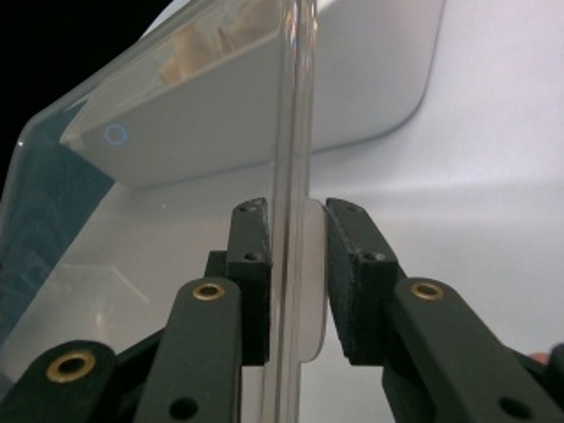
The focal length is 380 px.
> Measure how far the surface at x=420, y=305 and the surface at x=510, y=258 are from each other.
My estimate is 85 mm.
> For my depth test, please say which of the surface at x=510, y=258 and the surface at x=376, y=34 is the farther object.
The more distant is the surface at x=376, y=34.
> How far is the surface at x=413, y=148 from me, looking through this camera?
That's 190 mm.
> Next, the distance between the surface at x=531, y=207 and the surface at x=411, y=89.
About 85 mm apart.
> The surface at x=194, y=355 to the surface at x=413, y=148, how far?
Best guess: 164 mm.
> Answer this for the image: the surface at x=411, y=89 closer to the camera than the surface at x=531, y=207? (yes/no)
no
